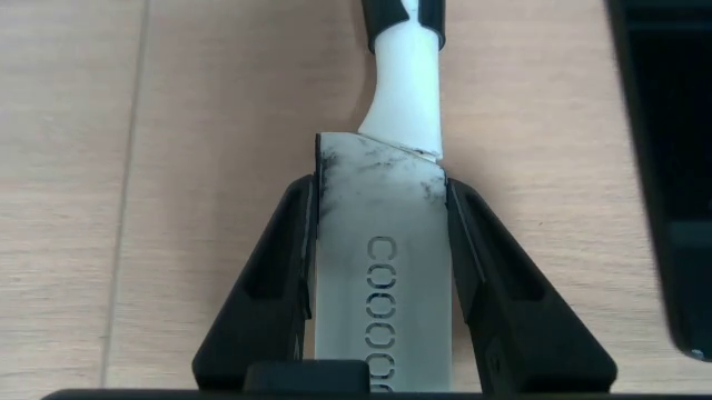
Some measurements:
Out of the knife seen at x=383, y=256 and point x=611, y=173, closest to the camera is the knife seen at x=383, y=256.
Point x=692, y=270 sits 5.2 inches from the camera.
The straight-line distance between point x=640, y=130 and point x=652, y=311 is 2.8 inches.
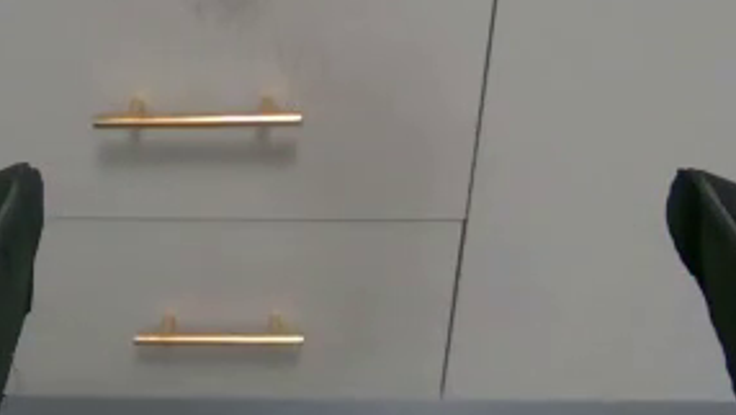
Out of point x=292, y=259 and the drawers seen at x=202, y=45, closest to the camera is the drawers seen at x=202, y=45.
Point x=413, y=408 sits 35.7 inches from the camera.
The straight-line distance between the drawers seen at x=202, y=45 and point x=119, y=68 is 2.6 inches.
